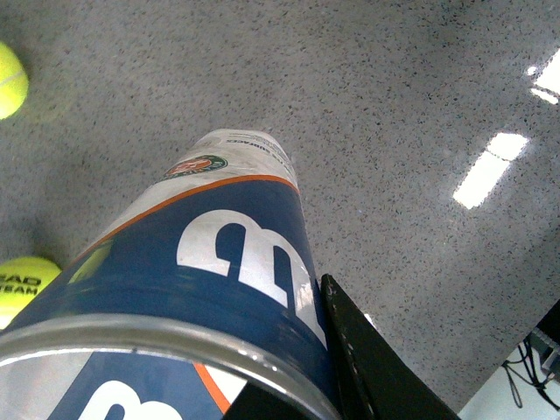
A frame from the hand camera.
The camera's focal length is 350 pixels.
Input: Measure the spot at (78,178) to the can near (219,254), straight line. [centimetres]
Output: 31.5 centimetres.
Input: From where this photo was taken, how far away is the spot at (497,29), in centimetres?
Output: 28.6 centimetres.
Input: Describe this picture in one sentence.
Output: A blue and white can with large white lettering is held close to the camera above a speckled grey floor, with two yellow tennis balls at the left.
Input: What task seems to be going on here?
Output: Handling a tennis ball can, perhaps while picking up balls
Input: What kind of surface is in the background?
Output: A shiny, speckled grey floor
